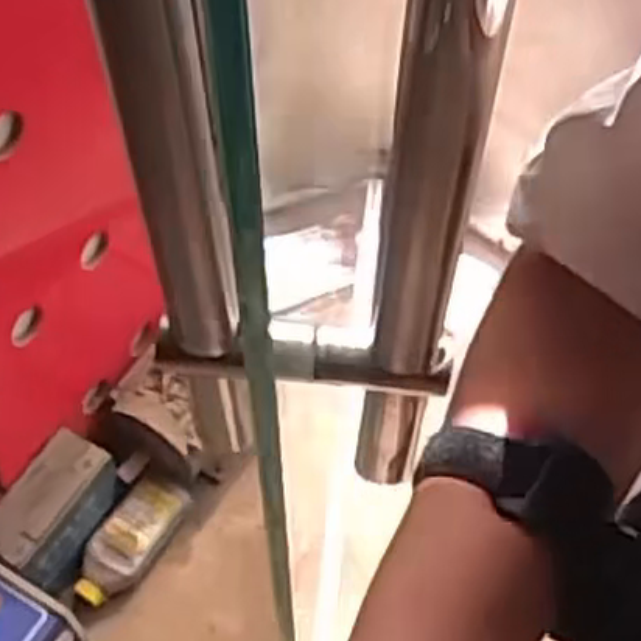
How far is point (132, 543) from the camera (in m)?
1.489
